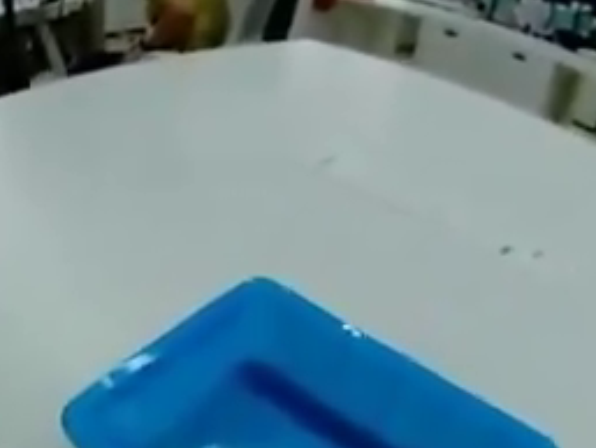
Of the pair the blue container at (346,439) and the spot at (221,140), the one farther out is the spot at (221,140).
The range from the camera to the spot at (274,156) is 0.50 m.
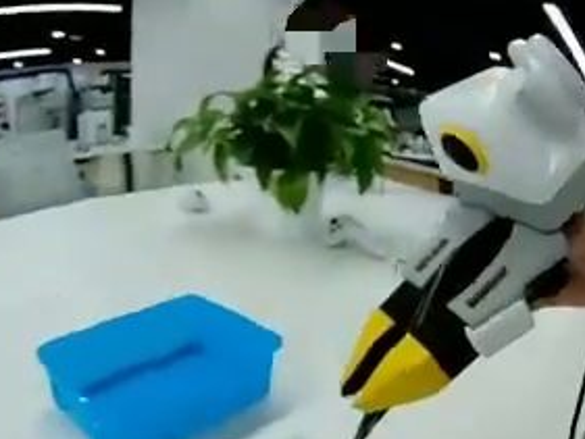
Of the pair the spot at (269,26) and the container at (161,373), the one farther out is the spot at (269,26).
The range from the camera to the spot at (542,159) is 0.17 m.
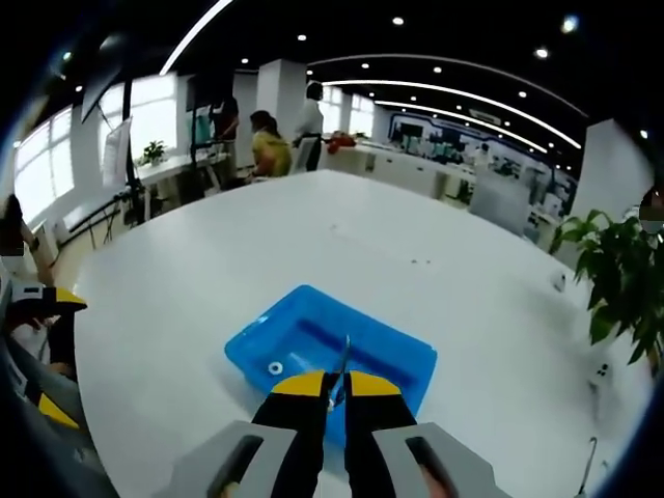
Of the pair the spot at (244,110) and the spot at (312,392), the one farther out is the spot at (244,110).
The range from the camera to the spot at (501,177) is 1.08 m.
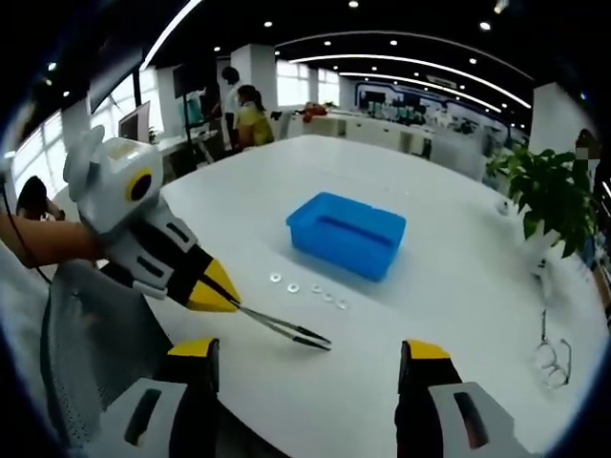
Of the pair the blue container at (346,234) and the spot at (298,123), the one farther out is the spot at (298,123).
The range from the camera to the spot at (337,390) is 0.17 m.
